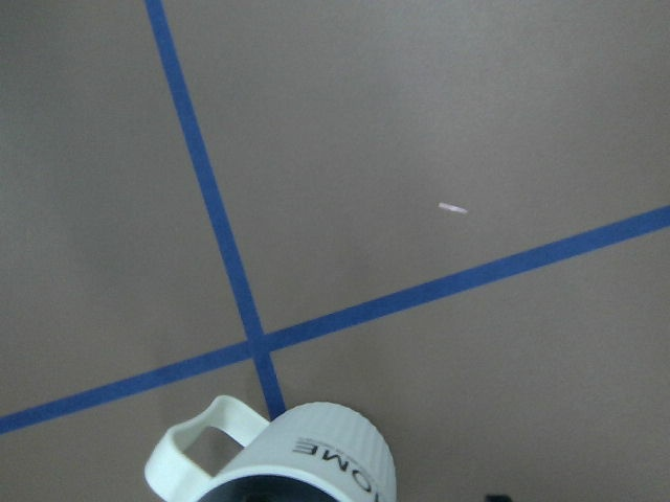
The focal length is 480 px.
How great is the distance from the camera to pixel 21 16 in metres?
0.297

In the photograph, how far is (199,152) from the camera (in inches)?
10.86

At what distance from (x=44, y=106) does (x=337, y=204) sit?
19.0 centimetres

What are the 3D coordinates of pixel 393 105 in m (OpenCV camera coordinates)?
(0.031, -0.078, 0.261)

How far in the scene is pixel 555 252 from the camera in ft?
0.807

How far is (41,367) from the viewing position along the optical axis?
0.937 ft

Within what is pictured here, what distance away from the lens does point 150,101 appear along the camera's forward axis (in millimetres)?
282

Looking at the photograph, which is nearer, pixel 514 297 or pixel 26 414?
pixel 514 297

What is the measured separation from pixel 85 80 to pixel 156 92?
47mm

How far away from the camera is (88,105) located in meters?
0.288

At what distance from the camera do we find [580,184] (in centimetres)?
24.5

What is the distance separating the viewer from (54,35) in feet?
0.961

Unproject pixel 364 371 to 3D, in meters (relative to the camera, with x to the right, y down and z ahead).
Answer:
(0.015, 0.065, 0.258)

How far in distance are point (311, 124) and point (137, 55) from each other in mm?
114

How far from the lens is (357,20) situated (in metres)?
0.266

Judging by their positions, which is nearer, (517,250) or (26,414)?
(517,250)

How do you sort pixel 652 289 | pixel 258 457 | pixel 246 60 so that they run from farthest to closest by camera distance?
pixel 246 60, pixel 652 289, pixel 258 457

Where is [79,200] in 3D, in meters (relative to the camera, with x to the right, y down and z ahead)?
(-0.152, -0.029, 0.286)

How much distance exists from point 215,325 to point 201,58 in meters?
0.153

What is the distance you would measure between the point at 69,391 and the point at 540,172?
0.290 meters

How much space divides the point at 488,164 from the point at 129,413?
9.52 inches

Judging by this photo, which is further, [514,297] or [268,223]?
[268,223]

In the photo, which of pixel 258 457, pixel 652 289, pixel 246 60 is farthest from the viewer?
pixel 246 60
